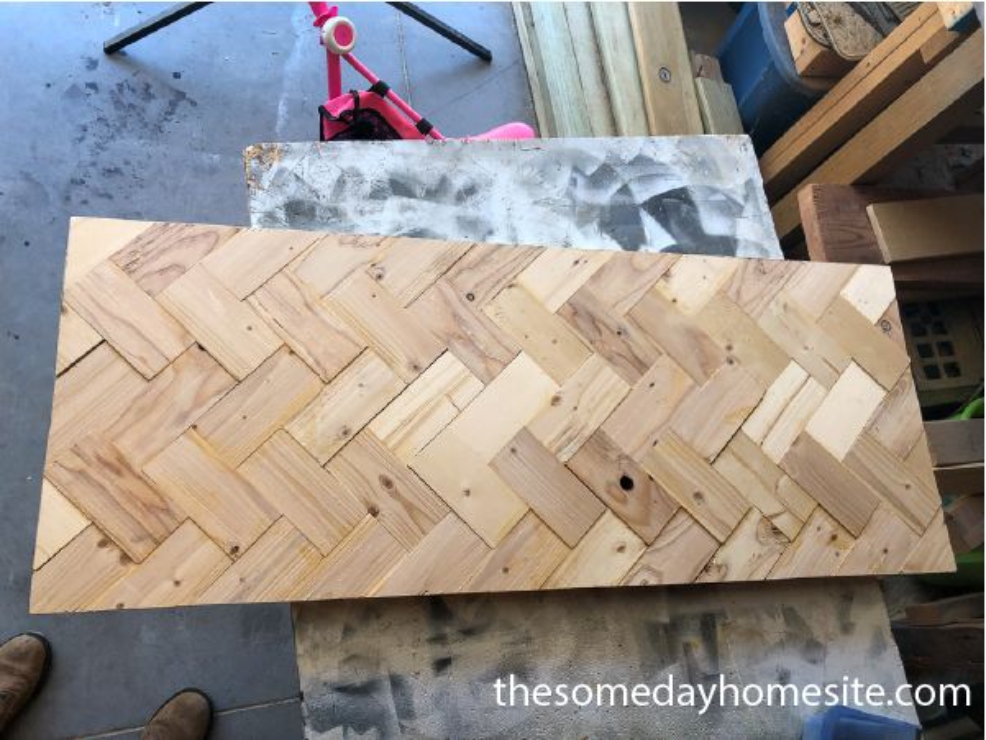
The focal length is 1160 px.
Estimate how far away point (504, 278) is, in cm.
175.2
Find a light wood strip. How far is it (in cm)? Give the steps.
Position in the image: (169, 573)
Edge pixels: (94, 607), (219, 547)
Size in the image = √((219 − 94)² + (607 − 547)²) = 139 px
Physical size ≈ 18.5 cm
Distance from the camera = focal length × physical size ÷ size in the image = 1160 × 18.5 ÷ 139 = 154.4 cm
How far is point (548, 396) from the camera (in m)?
1.714
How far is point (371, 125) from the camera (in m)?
2.060
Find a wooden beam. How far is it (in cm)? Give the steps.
Position in the image: (899, 128)
Edge pixels: (775, 227), (981, 61)
Size in the image = √((981 − 775)² + (227 − 61)²) = 265 px
Physical size ≈ 46.3 cm
Distance from the camera = focal length × physical size ÷ size in the image = 1160 × 46.3 ÷ 265 = 202.7 cm
